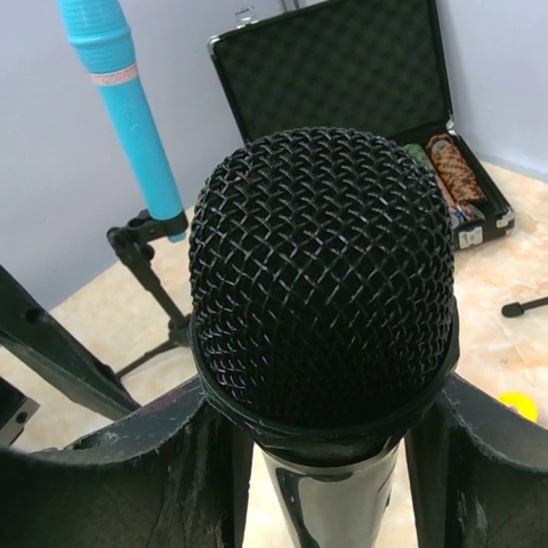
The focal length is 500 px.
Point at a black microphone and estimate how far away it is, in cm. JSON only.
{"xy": [325, 319], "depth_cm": 7.5}
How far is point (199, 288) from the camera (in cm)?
8.3
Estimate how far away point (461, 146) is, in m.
0.692
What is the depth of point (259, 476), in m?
0.481
